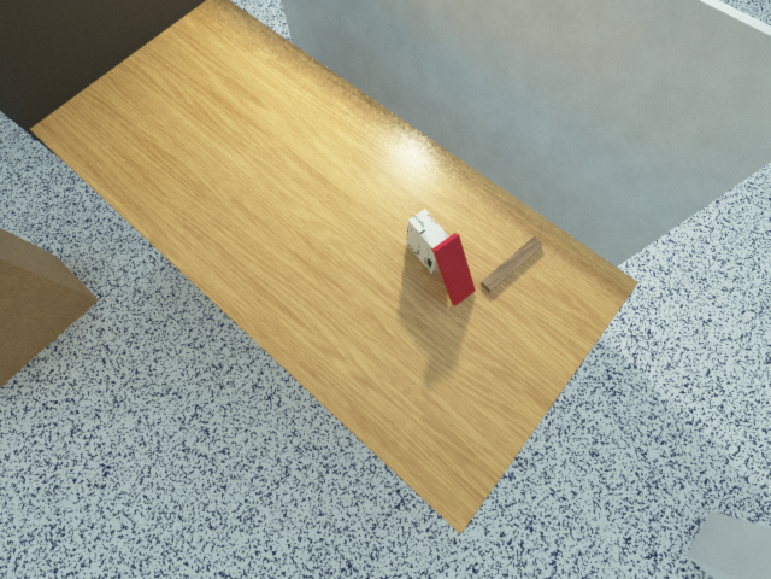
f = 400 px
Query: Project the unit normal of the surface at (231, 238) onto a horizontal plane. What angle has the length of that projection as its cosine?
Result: 90°.
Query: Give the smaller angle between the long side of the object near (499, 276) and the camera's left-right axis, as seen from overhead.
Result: 40°.
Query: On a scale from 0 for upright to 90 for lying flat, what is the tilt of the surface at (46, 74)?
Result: 0°.
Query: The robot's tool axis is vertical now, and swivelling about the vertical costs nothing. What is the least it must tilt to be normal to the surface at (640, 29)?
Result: 90°.
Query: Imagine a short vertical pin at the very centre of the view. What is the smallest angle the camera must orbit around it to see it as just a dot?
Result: 18°.
